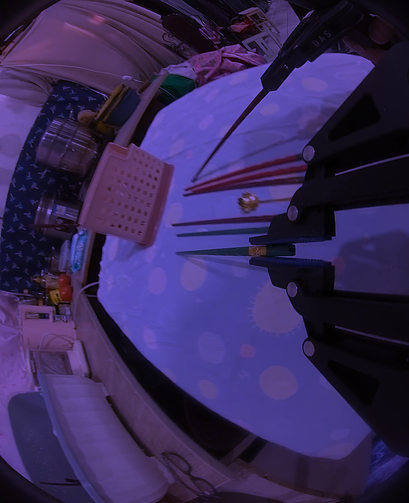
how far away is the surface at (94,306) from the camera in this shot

20.9 inches

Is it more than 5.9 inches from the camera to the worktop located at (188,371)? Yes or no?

yes

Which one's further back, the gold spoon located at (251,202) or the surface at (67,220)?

the surface at (67,220)

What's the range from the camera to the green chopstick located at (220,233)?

10.6 inches

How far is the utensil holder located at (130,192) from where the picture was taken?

12.8 inches

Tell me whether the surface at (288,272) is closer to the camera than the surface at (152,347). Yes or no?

yes

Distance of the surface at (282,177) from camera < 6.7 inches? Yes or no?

no

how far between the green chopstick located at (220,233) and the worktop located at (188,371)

8.5 inches

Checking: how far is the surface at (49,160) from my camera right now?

24.3 inches

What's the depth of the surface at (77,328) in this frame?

22.3 inches

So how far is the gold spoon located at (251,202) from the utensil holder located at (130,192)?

8.6 inches

